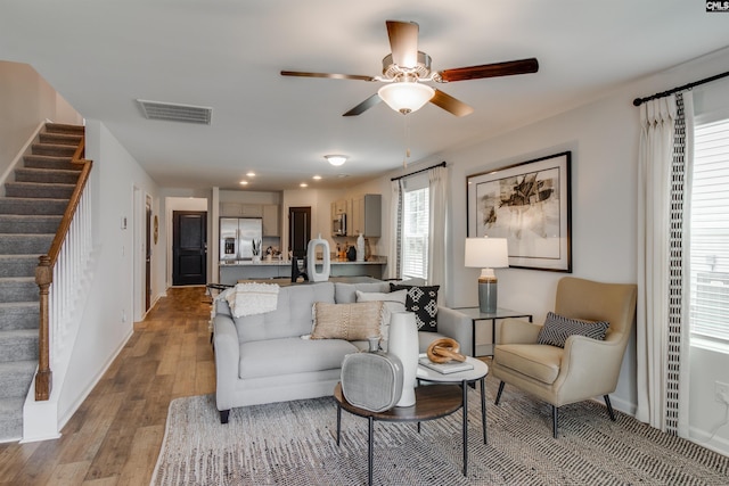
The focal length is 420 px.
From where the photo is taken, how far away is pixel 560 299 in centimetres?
362

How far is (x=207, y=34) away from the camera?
7.77 ft

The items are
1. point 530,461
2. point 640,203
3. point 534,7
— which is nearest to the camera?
point 534,7

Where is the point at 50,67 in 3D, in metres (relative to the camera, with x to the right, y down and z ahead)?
(-2.08, -1.17, 2.82)

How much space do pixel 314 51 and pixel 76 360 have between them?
2.91 m

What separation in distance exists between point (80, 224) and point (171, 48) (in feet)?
6.50

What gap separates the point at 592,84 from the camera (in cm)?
318

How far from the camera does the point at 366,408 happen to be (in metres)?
2.17

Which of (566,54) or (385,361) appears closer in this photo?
(385,361)

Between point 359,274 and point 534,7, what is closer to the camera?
point 534,7

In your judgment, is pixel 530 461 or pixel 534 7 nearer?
pixel 534 7

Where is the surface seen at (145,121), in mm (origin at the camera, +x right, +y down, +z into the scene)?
(-2102, -1168, 4070)

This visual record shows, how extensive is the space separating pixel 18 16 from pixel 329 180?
5961 millimetres

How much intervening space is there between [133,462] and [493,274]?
340 centimetres

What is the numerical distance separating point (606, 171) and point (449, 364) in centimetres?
212

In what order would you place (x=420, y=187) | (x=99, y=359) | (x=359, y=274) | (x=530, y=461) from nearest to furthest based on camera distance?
(x=530, y=461), (x=99, y=359), (x=420, y=187), (x=359, y=274)

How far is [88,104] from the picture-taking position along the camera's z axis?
3588mm

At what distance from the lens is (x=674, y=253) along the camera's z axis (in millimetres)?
2830

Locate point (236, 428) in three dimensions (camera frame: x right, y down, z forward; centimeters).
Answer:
(-88, 128, 293)

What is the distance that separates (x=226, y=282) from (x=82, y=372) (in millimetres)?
3439

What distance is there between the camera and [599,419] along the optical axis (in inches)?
123

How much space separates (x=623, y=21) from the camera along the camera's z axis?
2240mm

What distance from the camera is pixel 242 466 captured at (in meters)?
2.44
